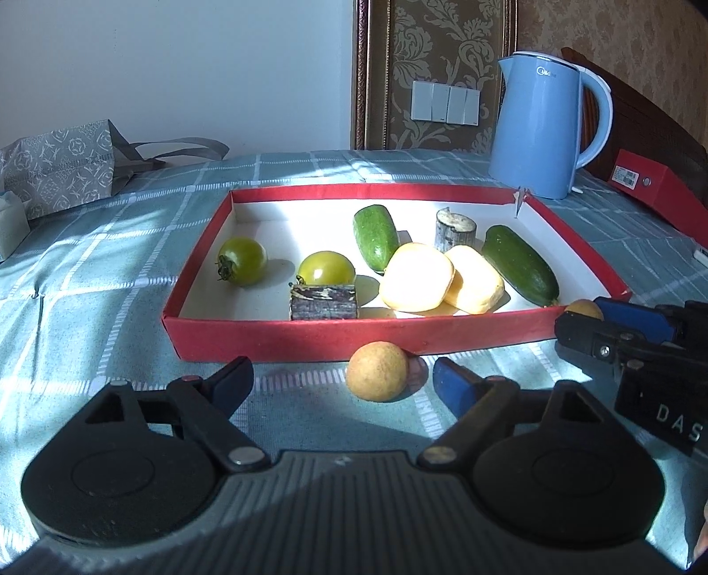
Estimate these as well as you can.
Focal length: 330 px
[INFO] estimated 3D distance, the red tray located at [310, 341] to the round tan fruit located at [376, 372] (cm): 3.6
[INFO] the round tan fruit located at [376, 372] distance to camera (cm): 14.3
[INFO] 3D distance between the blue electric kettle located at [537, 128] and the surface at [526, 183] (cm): 9.1
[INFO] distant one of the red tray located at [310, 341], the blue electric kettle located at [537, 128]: blue electric kettle
